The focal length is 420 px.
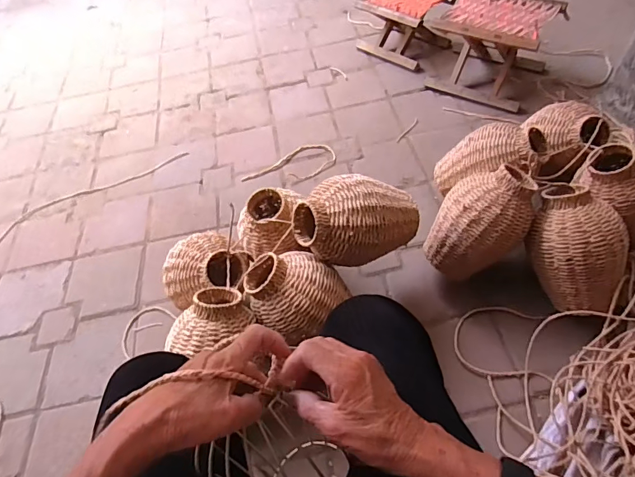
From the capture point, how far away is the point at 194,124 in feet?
4.952

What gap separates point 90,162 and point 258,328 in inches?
52.47

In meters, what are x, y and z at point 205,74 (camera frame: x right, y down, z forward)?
(-0.447, -0.655, 1.683)

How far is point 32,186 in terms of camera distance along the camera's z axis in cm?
140.0

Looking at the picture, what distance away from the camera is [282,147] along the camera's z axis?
4.509ft

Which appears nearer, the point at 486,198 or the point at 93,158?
the point at 486,198

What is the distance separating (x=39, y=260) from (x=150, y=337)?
18.58 inches

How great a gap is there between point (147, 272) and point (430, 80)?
1.124 m

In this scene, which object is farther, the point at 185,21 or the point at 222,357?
the point at 185,21

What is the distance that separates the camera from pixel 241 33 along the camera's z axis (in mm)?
1860

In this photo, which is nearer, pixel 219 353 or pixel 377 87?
pixel 219 353

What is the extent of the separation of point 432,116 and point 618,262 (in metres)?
0.752

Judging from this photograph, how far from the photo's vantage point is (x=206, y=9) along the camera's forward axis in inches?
80.51

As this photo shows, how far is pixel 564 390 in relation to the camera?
81.9cm

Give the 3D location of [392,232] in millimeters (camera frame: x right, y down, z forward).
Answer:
(143, -12, 806)

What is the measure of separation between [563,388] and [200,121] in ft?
4.407

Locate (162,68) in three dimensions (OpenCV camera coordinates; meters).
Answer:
(-0.647, -0.710, 1.760)

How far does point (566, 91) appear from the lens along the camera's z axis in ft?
4.572

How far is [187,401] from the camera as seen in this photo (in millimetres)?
311

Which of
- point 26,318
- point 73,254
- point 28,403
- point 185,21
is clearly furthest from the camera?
point 185,21

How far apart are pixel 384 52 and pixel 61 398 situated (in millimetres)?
1507

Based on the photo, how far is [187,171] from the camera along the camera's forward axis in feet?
4.425

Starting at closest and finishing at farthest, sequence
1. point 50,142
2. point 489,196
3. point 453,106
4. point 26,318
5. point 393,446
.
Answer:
1. point 393,446
2. point 489,196
3. point 26,318
4. point 453,106
5. point 50,142
